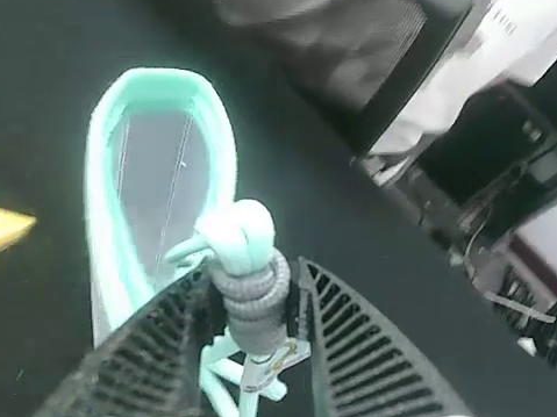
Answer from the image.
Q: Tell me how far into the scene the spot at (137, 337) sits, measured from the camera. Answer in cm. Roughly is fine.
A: About 10 cm
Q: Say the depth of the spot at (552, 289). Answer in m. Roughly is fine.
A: About 1.41 m
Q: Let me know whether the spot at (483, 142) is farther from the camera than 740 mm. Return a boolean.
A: True
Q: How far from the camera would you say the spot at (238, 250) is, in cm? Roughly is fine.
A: About 12 cm
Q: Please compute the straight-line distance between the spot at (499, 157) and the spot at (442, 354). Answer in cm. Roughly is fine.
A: About 102 cm
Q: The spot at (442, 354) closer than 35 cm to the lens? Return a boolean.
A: False
